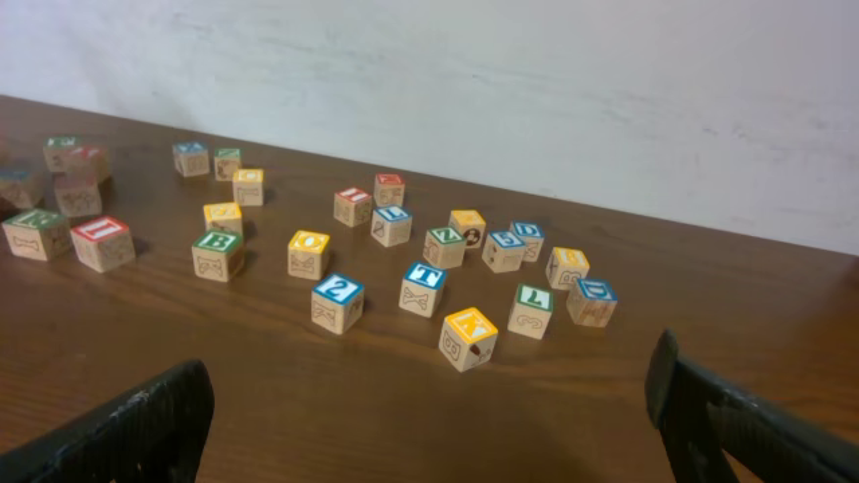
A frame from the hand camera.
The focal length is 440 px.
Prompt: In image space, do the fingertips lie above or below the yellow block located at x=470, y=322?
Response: below

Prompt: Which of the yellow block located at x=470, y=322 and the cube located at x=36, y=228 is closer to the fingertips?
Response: the yellow block

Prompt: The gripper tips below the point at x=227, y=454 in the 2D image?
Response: no

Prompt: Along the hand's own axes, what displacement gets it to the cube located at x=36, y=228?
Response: 30.7 cm to the left / 6.2 cm down / 23.8 cm forward

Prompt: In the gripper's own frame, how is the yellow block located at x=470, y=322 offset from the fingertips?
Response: 3.1 cm to the right / 11.4 cm down / 19.0 cm forward

